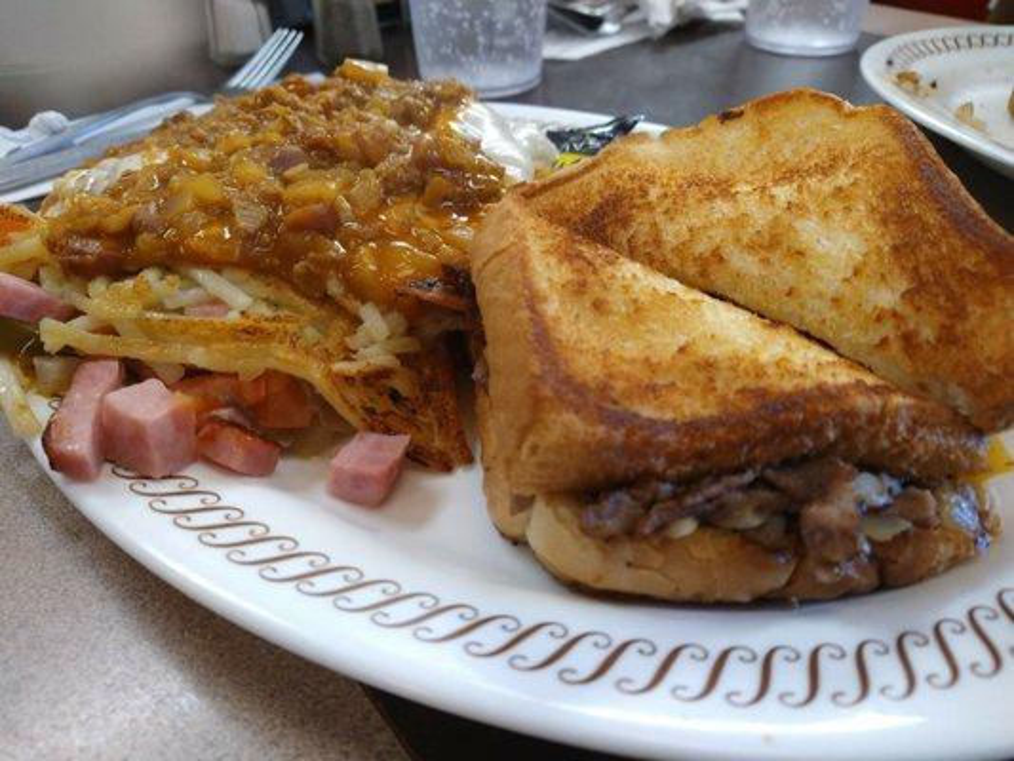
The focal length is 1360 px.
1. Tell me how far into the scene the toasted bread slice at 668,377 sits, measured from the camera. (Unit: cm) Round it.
30
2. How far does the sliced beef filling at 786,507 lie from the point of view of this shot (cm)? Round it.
29
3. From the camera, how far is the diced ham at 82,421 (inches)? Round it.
13
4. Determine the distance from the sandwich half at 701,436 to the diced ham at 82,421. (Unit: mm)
145
